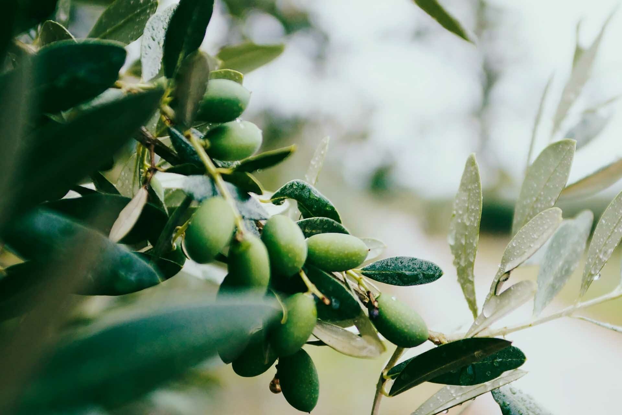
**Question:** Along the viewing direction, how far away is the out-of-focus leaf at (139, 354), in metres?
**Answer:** Around 0.103 metres

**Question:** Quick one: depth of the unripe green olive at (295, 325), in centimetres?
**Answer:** Around 16.3 centimetres

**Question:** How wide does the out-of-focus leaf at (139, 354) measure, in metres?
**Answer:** Around 0.013 metres

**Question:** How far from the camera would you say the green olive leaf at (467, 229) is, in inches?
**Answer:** Around 8.7 inches

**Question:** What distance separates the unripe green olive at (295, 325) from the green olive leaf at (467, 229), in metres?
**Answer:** Around 0.091 metres

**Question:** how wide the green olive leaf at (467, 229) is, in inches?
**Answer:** Around 0.4 inches

